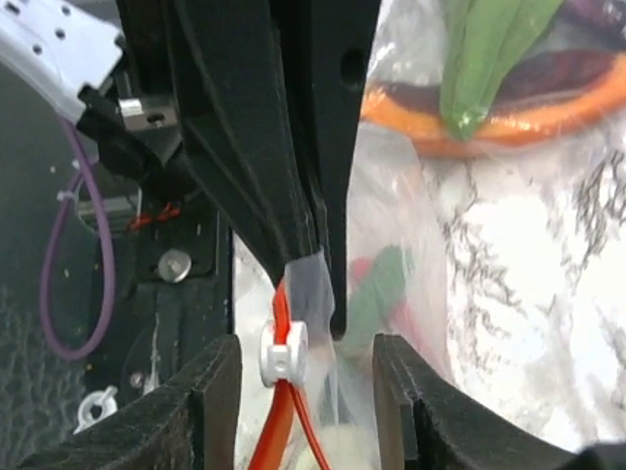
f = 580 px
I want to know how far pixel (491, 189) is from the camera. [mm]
approximately 483 mm

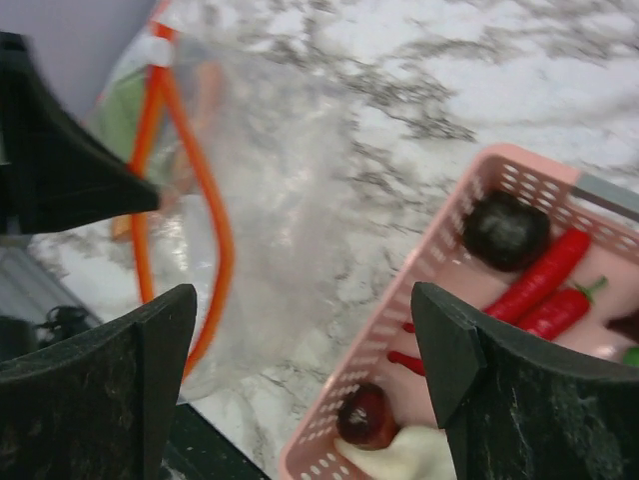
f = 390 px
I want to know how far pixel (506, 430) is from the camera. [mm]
approximately 77 mm

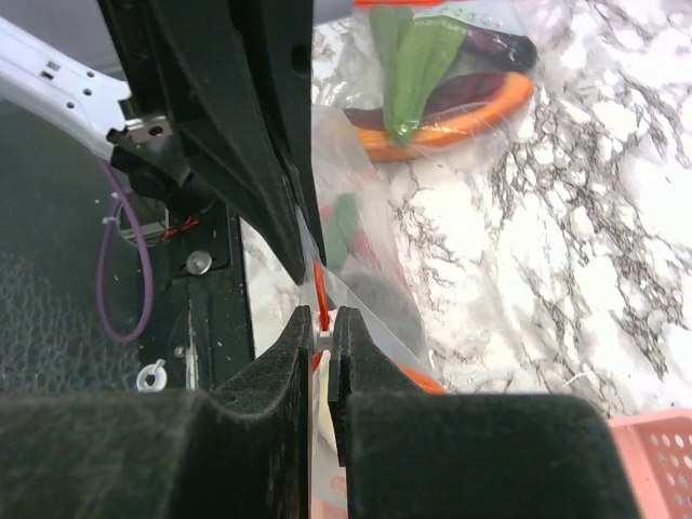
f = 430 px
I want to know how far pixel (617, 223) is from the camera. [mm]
approximately 441 mm

